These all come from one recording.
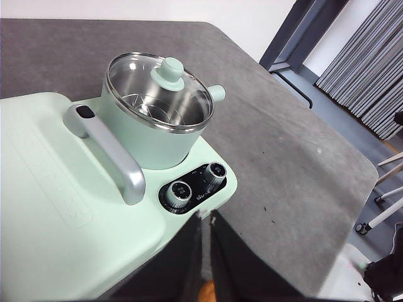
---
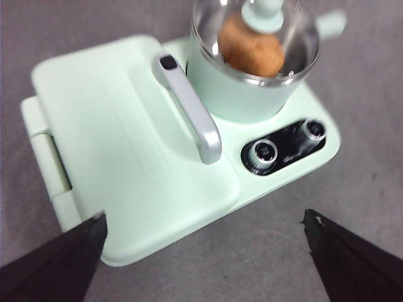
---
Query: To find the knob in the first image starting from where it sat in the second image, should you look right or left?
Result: Left.
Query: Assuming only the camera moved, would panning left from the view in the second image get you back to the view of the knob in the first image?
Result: No.
